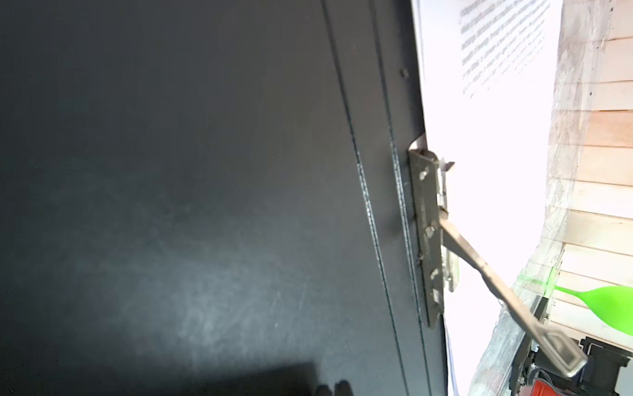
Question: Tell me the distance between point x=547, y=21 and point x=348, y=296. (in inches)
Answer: 9.0 inches.

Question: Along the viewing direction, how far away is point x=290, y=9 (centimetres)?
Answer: 6.4 centimetres.

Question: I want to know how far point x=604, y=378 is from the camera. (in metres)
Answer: 0.411 metres.

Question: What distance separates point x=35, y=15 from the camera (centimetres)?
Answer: 4.1 centimetres.

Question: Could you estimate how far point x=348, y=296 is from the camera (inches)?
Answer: 3.8 inches.

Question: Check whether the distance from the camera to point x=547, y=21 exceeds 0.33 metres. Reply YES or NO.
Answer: NO.

